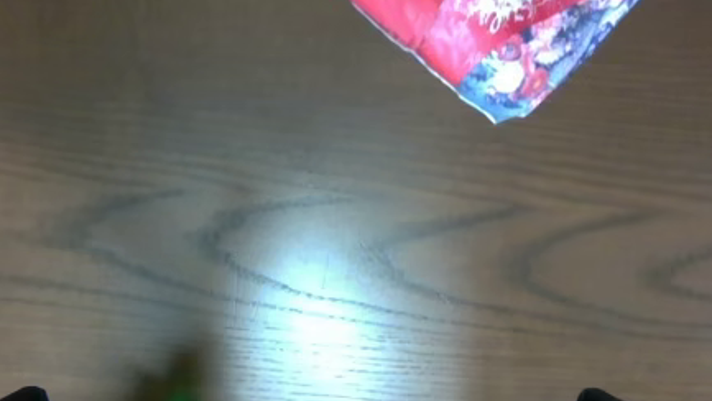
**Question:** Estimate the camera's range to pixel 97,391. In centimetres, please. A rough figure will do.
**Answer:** roughly 37 cm

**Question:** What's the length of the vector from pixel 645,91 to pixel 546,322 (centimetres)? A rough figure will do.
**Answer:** roughly 16 cm

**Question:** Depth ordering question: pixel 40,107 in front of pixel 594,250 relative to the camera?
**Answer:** yes

